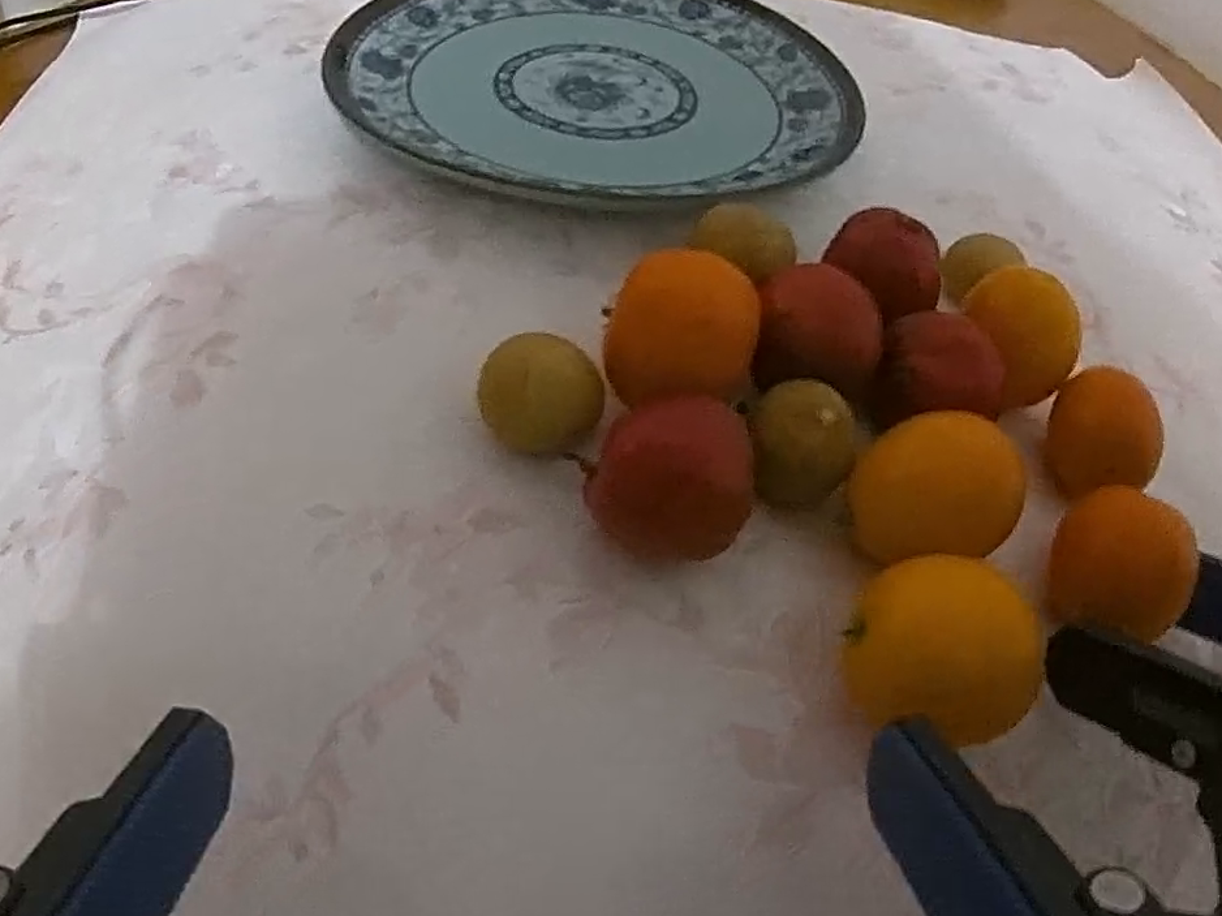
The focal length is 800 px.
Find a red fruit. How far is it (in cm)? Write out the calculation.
Position in the image: (668, 487)
Endpoints: (588, 478), (752, 478)
Apparent span = 752 − 588 = 164 px
Actual span ≈ 2.8 cm
Distance = focal length × actual span ÷ apparent span = 800 × 2.8 ÷ 164 = 13.7 cm
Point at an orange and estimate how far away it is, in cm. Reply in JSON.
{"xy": [943, 481], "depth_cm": 13.7}
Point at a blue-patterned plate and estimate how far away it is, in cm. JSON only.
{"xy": [553, 81], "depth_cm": 24.3}
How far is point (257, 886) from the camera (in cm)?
11.5
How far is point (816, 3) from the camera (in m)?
0.32
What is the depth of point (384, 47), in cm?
24.2
